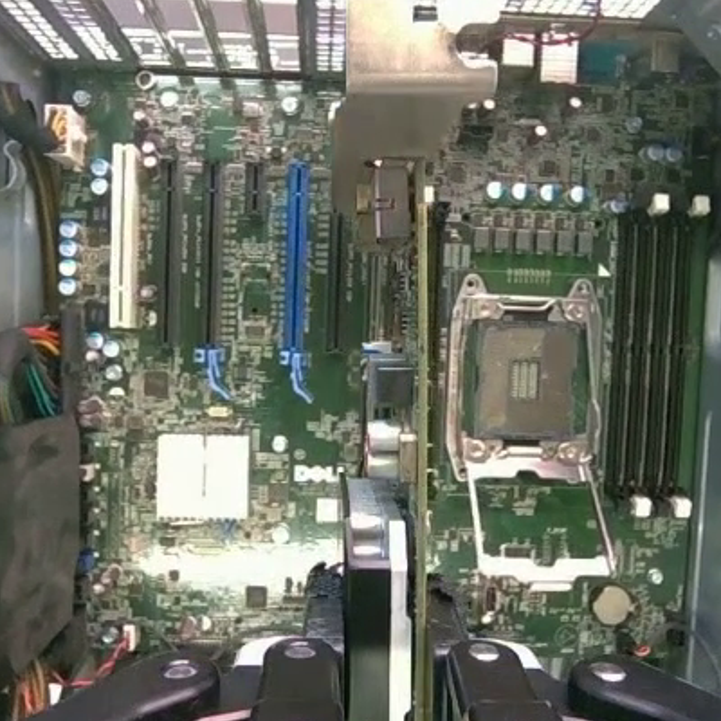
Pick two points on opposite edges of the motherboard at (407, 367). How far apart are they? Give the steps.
Physical span ~ 30.3 cm
Edges: (87, 359), (696, 376)
Span in the image = sqrt((696 - 87)**2 + (376 - 359)**2) = 609 px
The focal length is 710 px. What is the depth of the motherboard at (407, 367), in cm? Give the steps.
Distance from the camera = focal length * physical span / span in the image = 710 * 30.3 / 609 = 35.3 cm
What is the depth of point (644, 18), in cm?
31.2
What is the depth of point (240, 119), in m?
0.344
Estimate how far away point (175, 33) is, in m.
0.297
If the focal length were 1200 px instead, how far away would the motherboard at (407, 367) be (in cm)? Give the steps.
Distance from the camera = focal length * physical span / span in the image = 1200 * 30.3 / 609 = 59.7 cm
